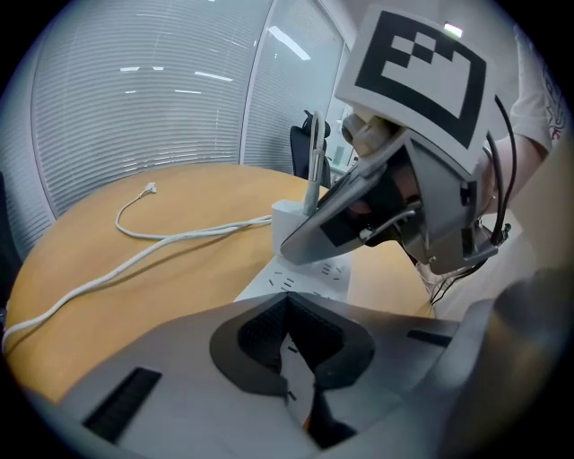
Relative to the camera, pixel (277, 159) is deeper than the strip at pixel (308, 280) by 93.6 cm.
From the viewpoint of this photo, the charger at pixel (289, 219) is 12.4 cm away.
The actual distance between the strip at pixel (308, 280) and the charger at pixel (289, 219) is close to 7.0 cm.
